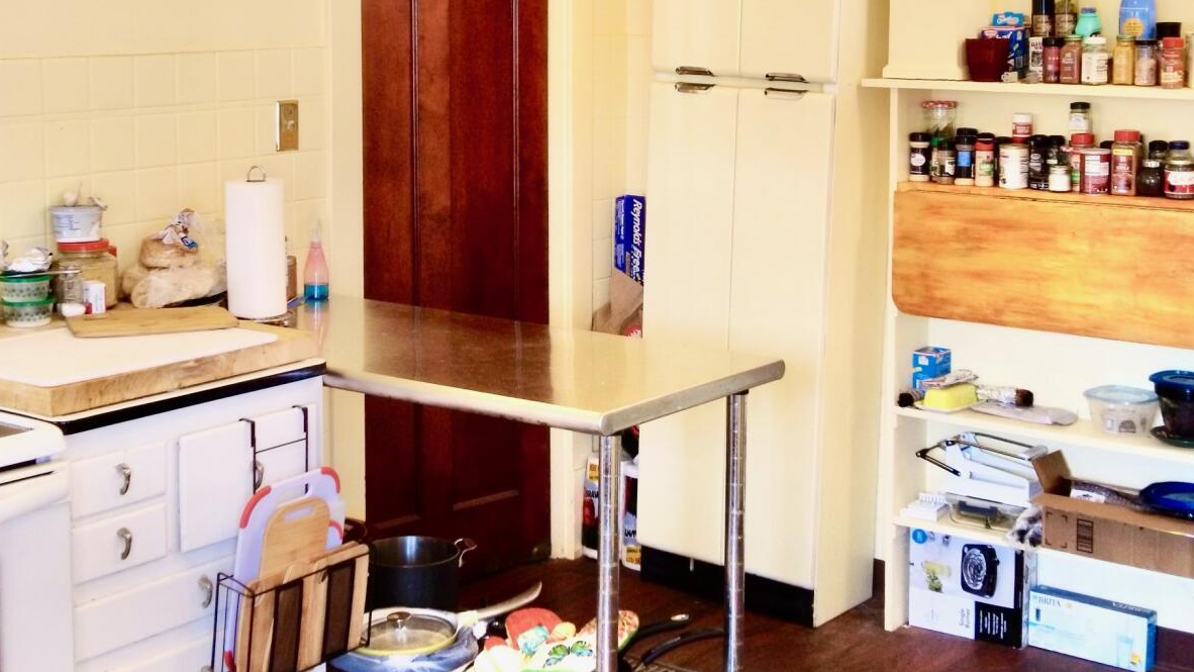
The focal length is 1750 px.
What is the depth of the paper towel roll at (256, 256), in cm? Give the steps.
Edge pixels: (257, 175), (256, 319)
Physical size ≈ 32.6 cm
Apparent size = sqrt((257 - 256)^2 + (319 - 175)^2) = 144 px
Depth = focal length * physical size / apparent size = 1750 * 32.6 / 144 = 396.2 cm
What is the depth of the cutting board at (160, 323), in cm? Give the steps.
Edge pixels: (62, 322), (236, 320)
Physical size ≈ 34.8 cm
Apparent size = sqrt((236 - 62)^2 + (322 - 320)^2) = 174 px
Depth = focal length * physical size / apparent size = 1750 * 34.8 / 174 = 350.0 cm
